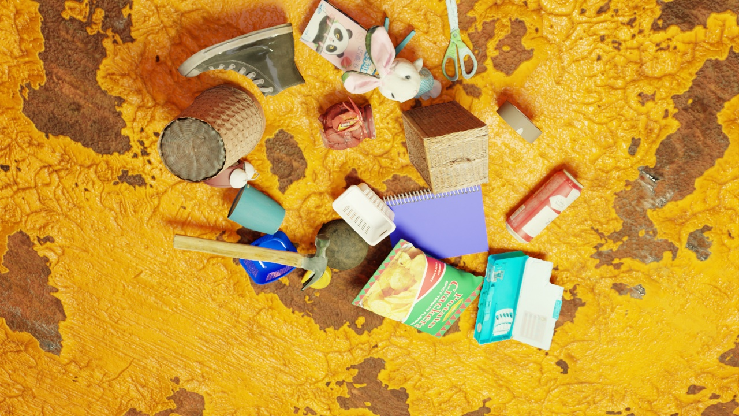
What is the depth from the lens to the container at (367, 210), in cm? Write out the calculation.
Edge pixels: (344, 191), (388, 235)
Actual size across the line of sight ≈ 13.2 cm
Apparent size = √((388 - 344)² + (235 - 191)²) = 62 px
Focal length ≈ 530 px
Distance from the camera = focal length × actual size / apparent size = 530 × 13.2 / 62 = 112.8 cm
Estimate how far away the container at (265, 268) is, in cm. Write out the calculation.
Edge pixels: (247, 273), (292, 243)
Actual size across the line of sight ≈ 12.2 cm
Apparent size = √((292 - 247)² + (273 - 243)²) = 54 px
Distance from the camera = focal length × actual size / apparent size = 530 × 12.2 / 54 = 119.7 cm
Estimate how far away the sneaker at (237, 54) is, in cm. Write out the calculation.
Edge pixels: (178, 70), (293, 40)
Actual size across the line of sight ≈ 22.8 cm
Apparent size = √((293 - 178)² + (70 - 40)²) = 119 px
Distance from the camera = focal length × actual size / apparent size = 530 × 22.8 / 119 = 101.5 cm
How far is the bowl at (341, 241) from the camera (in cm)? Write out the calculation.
Edge pixels: (336, 219), (351, 268)
Actual size across the line of sight ≈ 11.5 cm
Apparent size = √((351 - 336)² + (268 - 219)²) = 51 px
Distance from the camera = focal length × actual size / apparent size = 530 × 11.5 / 51 = 119.5 cm
